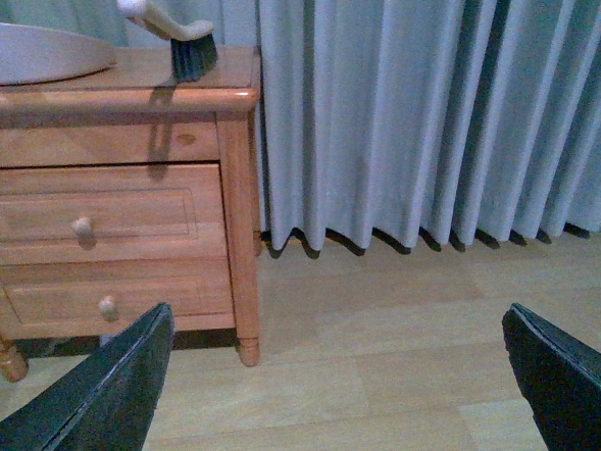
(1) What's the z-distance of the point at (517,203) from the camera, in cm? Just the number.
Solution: 100.0
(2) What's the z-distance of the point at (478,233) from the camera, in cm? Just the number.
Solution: 115.0
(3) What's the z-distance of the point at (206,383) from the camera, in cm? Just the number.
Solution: 71.8
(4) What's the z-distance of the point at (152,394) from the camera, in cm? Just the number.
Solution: 9.0
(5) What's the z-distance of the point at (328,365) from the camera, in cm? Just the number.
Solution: 75.7
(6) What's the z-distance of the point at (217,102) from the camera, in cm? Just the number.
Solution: 47.0
